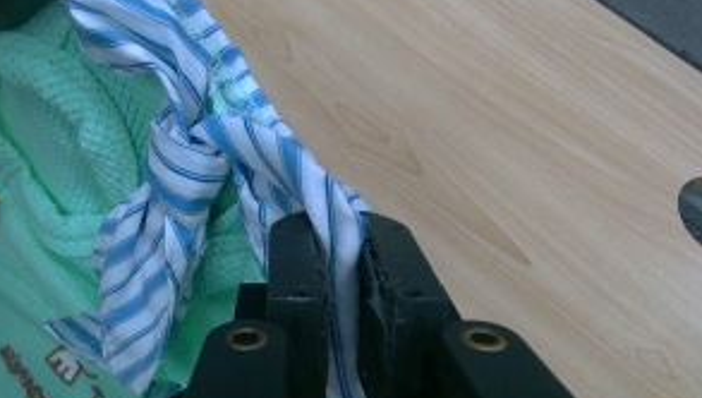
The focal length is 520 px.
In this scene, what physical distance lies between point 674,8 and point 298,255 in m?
1.336

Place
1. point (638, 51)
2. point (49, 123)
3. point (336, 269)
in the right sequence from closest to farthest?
point (336, 269), point (49, 123), point (638, 51)

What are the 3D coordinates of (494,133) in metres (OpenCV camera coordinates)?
(0.077, -0.036, 0.297)

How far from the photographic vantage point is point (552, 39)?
13.10 inches

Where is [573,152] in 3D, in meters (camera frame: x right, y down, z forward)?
(0.120, -0.025, 0.300)

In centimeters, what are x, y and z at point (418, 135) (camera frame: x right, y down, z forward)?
(3.5, -3.4, 28.8)

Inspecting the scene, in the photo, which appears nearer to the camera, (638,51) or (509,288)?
(509,288)

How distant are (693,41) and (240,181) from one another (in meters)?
1.288

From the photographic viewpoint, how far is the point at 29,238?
0.450 feet

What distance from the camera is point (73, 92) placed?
10.6 centimetres

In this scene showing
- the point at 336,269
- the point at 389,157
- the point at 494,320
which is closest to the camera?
the point at 336,269

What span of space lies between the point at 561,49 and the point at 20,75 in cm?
30.5

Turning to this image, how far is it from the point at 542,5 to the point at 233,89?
0.300 meters

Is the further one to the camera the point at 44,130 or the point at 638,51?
the point at 638,51

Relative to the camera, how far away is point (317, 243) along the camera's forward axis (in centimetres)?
9.2

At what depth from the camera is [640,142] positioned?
0.310m

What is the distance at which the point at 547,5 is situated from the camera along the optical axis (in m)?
0.345

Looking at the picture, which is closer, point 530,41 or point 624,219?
point 624,219

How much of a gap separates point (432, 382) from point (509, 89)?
262mm

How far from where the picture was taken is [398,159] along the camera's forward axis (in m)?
0.280

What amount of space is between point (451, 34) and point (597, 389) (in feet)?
0.677

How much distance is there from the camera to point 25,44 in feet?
0.336

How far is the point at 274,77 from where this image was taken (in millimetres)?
289
